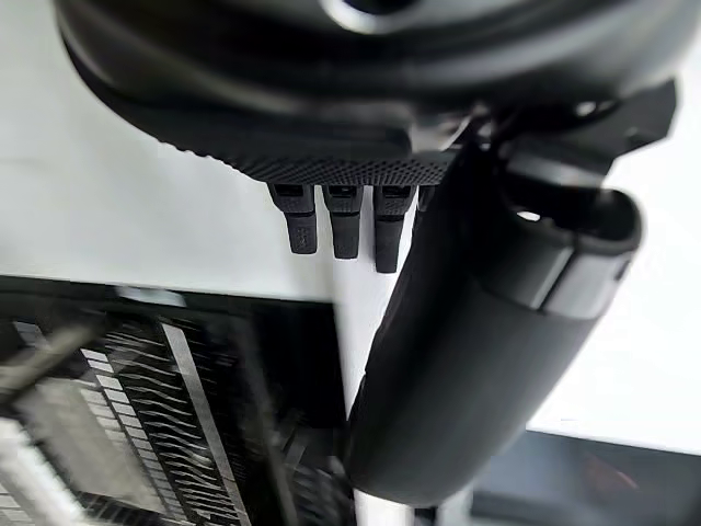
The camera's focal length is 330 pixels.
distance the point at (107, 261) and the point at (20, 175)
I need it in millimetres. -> 101 millimetres
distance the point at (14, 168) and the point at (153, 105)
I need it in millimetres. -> 376 millimetres
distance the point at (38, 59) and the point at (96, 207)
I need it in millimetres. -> 113 millimetres
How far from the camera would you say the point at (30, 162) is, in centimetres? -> 28.1 centimetres
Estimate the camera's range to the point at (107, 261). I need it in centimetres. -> 31.9 centimetres
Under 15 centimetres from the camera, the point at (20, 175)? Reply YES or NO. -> NO
